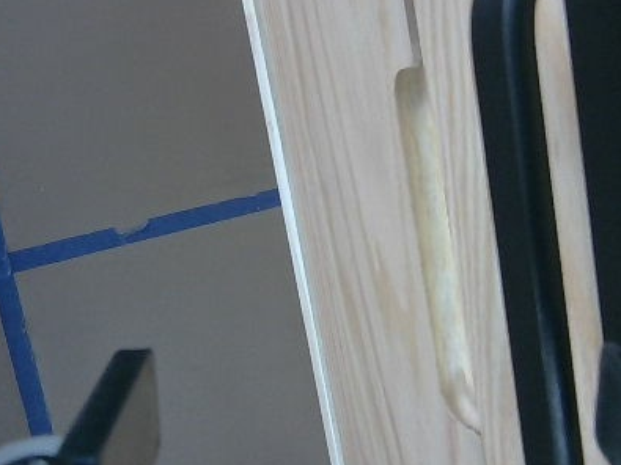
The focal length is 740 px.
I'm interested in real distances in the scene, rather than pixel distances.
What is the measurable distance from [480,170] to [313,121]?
0.126 metres

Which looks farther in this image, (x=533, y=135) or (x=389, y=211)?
(x=389, y=211)

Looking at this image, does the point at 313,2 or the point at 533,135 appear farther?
the point at 313,2

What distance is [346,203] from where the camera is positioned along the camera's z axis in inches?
12.22

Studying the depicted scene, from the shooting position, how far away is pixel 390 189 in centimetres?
26.9

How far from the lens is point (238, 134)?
1.237 feet

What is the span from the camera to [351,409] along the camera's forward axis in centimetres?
37.1

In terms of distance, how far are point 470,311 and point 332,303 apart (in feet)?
0.427

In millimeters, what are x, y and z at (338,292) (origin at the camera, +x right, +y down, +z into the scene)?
(13, 28, 347)

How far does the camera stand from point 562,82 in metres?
0.174

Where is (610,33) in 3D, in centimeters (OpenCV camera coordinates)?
(6.5, -4.3, 15.6)

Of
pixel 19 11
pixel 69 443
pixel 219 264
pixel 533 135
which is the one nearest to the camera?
pixel 69 443

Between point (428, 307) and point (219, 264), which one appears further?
point (219, 264)

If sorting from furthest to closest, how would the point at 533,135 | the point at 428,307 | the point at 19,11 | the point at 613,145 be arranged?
the point at 19,11, the point at 428,307, the point at 613,145, the point at 533,135

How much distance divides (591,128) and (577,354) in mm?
61

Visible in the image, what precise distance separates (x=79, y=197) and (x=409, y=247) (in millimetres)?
172

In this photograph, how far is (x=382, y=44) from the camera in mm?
247

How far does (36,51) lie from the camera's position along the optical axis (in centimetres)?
33.8

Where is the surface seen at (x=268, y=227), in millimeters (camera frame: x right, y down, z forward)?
(-22, -3, 389)

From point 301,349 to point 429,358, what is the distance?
14.2 centimetres

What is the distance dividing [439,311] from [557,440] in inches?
4.43

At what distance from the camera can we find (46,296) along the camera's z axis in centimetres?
35.4

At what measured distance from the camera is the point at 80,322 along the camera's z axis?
362mm
